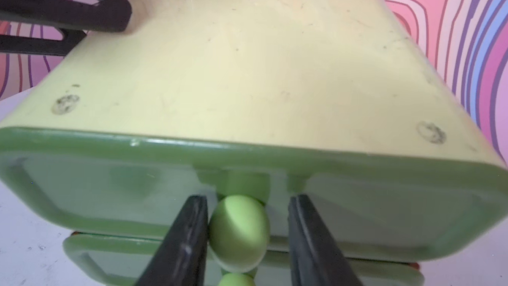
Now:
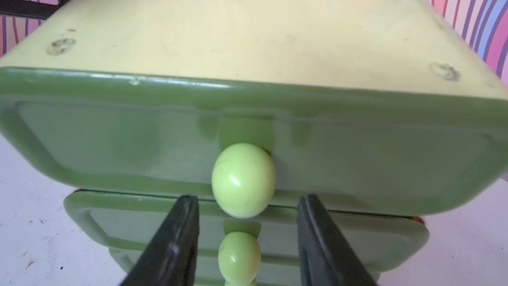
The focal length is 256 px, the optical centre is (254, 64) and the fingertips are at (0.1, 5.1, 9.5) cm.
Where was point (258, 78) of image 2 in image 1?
[251, 140]
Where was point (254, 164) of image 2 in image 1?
[249, 216]
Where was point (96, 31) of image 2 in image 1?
[100, 86]
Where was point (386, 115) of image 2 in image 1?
[374, 174]
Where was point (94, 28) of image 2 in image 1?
[97, 83]
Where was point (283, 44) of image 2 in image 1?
[277, 102]
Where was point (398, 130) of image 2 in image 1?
[385, 187]
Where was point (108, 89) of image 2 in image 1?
[109, 148]
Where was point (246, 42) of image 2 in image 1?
[243, 97]
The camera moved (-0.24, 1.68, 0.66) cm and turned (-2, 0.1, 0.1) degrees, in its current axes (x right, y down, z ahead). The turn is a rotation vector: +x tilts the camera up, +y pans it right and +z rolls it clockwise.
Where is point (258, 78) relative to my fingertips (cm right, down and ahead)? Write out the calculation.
Match in image 1: (251, 140)
Lens distortion: small, but non-square pixels can throw off triangulation
Depth by eye ~ 8.5 cm
Right of the camera = (x - centre x) * depth / focal length = (258 - 254) * 8.5 / 256 = 0.1 cm
Down from the camera = (y - centre y) * depth / focal length = (78 - 64) * 8.5 / 256 = 0.5 cm
Offset = (right, down, depth) - fingertips = (0.1, 0.5, 8.5) - (0.1, 5.1, 9.5) = (0.0, -4.6, -1.0) cm
Is that point where the fingertips would close? no
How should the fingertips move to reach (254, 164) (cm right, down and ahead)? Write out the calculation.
Match in image 1: (249, 216)
Lens distortion: small, but non-square pixels can throw off triangulation
Depth by eye ~ 8.8 cm
Right of the camera ~ 0.0 cm
Down from the camera ~ 3.2 cm
Offset = (right, down, depth) - fingertips = (0.0, 3.2, 8.8) - (0.1, 5.1, 9.5) = (-0.1, -1.9, -0.7) cm
Is that point where the fingertips would close? no
